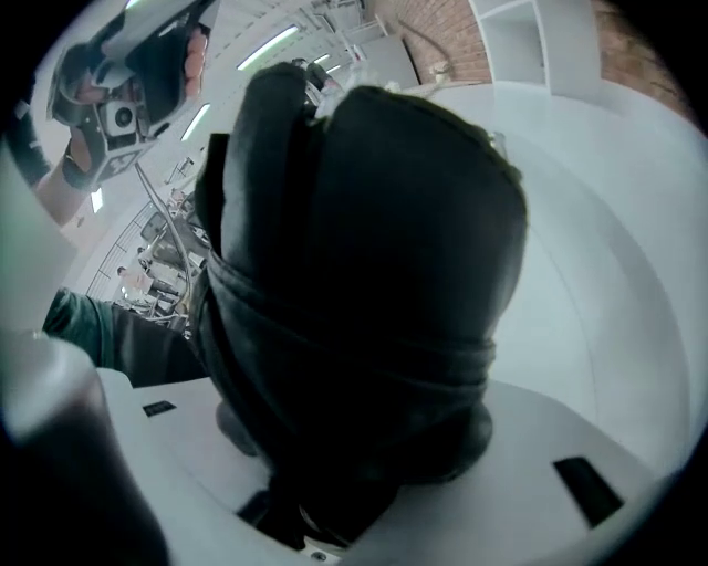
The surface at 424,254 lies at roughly 0.07 meters from the camera.
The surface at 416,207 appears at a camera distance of 0.07 meters.
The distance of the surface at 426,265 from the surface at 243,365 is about 0.12 meters.
